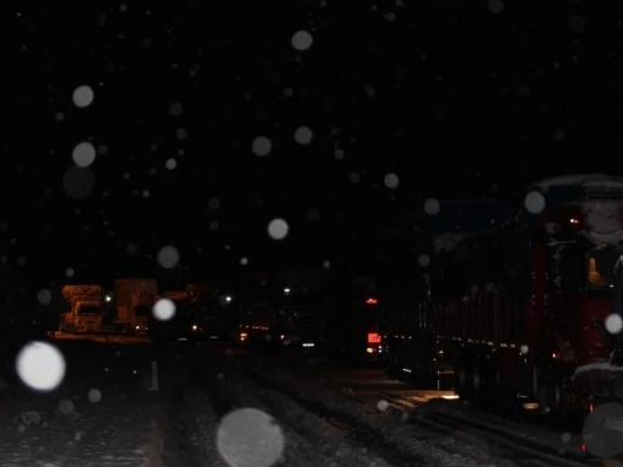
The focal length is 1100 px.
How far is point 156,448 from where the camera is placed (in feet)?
51.2

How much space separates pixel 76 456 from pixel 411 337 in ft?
52.4

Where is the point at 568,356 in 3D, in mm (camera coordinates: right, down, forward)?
(4143, 1978, 17664)

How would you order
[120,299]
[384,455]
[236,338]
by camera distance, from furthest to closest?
[120,299], [236,338], [384,455]

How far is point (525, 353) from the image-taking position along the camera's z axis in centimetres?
1970

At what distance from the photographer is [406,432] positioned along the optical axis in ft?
59.1

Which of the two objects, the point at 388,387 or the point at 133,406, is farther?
the point at 388,387

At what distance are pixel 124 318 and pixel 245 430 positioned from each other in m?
60.6

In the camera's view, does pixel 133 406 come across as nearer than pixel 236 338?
Yes

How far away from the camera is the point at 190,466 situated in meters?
14.4

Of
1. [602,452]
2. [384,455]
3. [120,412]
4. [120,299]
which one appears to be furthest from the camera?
[120,299]

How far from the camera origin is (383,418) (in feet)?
66.0

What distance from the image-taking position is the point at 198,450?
16.0 m

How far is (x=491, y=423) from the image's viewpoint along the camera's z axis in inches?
766

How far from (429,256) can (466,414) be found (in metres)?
7.57

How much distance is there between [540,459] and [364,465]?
245cm

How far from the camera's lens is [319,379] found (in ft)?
99.5

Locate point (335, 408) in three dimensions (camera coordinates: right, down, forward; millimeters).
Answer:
(480, 3521, 22045)

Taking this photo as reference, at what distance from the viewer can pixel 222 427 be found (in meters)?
18.9

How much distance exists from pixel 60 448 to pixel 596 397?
720 cm

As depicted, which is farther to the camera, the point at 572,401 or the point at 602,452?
the point at 572,401

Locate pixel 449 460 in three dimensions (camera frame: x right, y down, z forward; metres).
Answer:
(1.85, 3.04, 14.69)

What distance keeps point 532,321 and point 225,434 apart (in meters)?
5.75
